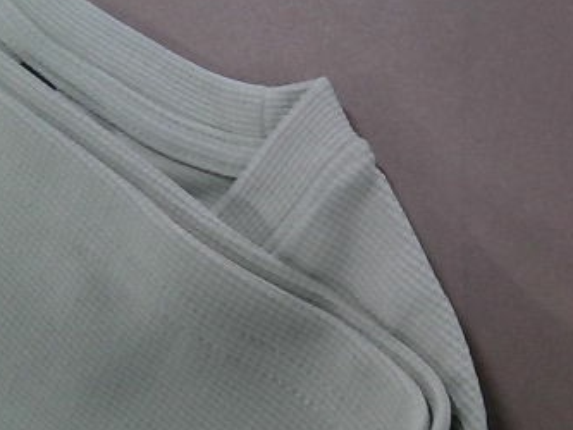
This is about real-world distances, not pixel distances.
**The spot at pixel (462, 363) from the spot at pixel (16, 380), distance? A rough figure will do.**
About 127 mm, straight-line.

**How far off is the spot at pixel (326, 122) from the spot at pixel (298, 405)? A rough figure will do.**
Close to 74 mm.

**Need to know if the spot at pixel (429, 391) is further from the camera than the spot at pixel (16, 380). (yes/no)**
no

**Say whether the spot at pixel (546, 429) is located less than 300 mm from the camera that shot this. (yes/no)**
yes

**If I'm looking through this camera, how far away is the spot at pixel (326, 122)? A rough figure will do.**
About 212 mm from the camera.

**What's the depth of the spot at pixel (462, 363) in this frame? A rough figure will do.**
Somewhere near 191 mm.

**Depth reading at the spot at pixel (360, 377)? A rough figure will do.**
200 mm, roughly.

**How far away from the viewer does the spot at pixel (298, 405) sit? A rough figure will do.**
Maybe 205 mm.

